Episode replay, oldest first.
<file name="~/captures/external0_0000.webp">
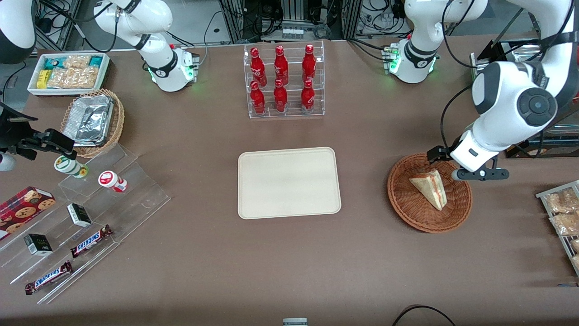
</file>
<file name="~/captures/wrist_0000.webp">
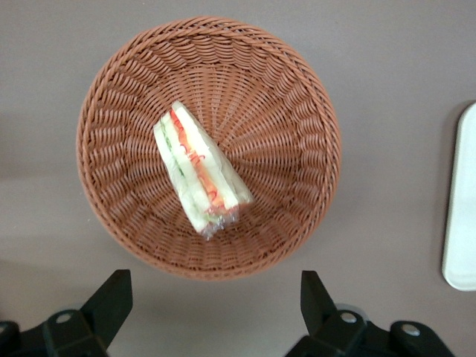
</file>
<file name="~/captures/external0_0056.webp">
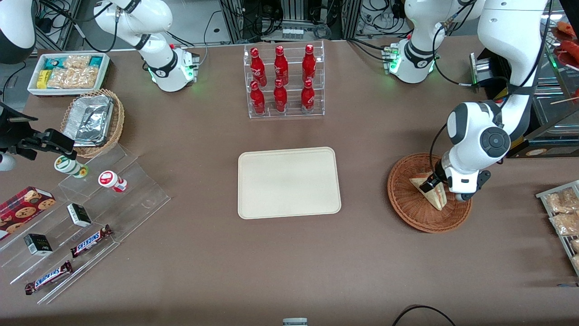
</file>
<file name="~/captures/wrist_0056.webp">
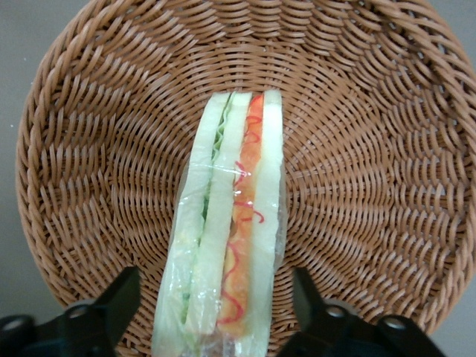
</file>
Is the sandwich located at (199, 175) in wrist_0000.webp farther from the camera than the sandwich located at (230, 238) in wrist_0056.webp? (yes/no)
yes

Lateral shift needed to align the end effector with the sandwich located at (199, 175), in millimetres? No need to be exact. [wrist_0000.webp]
25 to the left

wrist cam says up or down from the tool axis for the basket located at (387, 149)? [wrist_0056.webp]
up

